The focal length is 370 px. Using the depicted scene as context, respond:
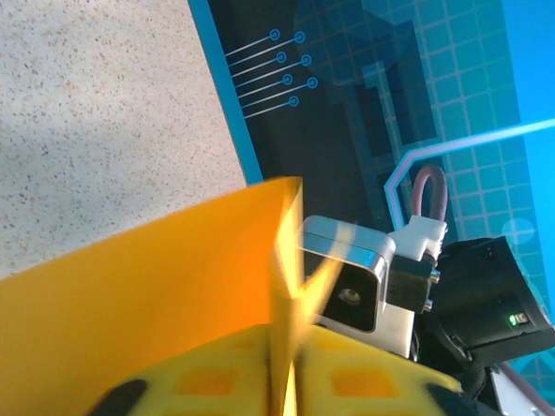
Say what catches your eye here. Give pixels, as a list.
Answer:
- paper [149,292]

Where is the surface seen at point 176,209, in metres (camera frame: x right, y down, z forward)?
(-0.119, 0.002, 0.432)

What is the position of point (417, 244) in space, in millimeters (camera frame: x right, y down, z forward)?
(59, 15, 153)

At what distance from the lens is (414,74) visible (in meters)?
0.546

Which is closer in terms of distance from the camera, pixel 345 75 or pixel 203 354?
pixel 203 354

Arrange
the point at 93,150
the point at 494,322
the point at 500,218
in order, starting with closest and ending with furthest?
the point at 494,322 < the point at 93,150 < the point at 500,218

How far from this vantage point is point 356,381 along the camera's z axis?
0.223 ft

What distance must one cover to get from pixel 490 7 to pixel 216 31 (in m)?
0.422

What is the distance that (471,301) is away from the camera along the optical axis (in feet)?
0.676

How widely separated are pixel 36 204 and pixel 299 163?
44.2 centimetres

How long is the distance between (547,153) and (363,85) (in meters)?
0.279

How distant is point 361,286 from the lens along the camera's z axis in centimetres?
14.8

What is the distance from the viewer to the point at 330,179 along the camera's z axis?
2.110 ft

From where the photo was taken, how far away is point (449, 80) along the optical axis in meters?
0.530

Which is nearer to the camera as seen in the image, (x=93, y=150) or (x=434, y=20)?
(x=93, y=150)

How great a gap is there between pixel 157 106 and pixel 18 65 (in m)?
0.157

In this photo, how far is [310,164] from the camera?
0.647 metres

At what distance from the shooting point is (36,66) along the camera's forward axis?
30.6cm
